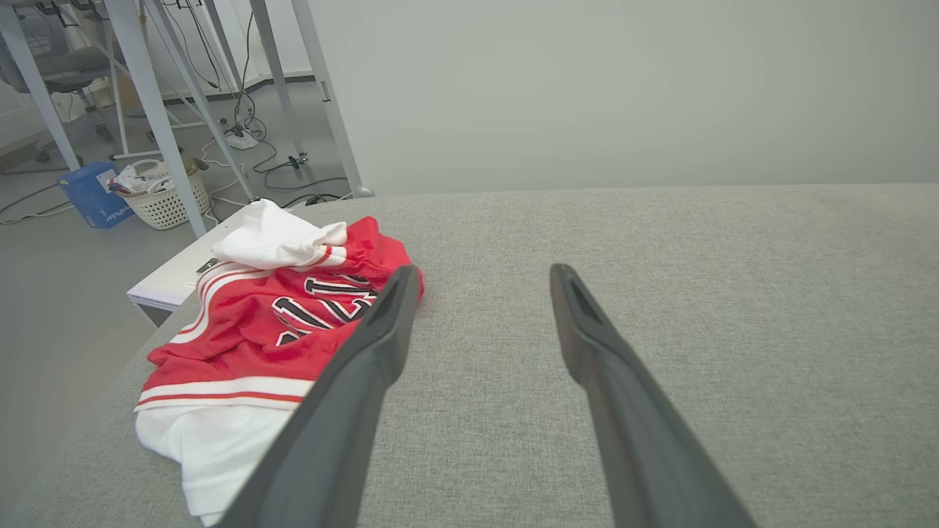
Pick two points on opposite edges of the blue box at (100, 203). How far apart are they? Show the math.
Real size ≈ 22.0 cm
Edge pixels: (82, 167), (112, 226)
Size in the image = √((112 - 82)² + (226 - 167)²) = 66 px
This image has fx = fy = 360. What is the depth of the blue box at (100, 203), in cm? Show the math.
Depth = focal length × real size / size in the image = 360 × 22.0 / 66 = 120.0 cm
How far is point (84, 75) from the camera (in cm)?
167.2
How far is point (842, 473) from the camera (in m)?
0.180
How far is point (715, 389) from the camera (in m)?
0.222
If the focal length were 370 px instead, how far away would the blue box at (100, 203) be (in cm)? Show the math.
Depth = focal length × real size / size in the image = 370 × 22.0 / 66 = 123.3 cm
